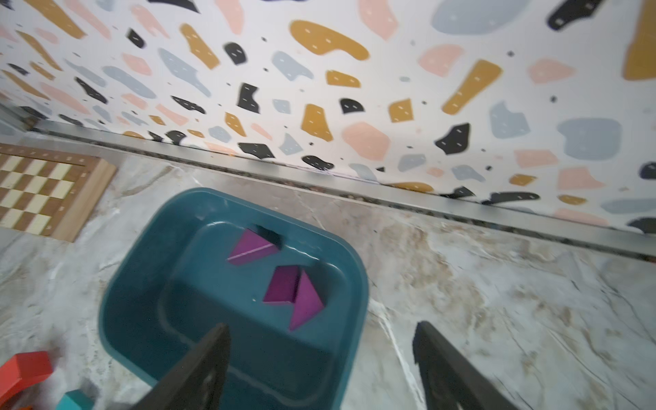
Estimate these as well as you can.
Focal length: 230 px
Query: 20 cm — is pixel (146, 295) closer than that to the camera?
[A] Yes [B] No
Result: [B] No
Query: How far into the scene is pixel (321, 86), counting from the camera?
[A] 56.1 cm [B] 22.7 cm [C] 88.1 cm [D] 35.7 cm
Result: [B] 22.7 cm
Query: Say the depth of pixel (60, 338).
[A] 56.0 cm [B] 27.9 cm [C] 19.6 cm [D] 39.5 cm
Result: [B] 27.9 cm
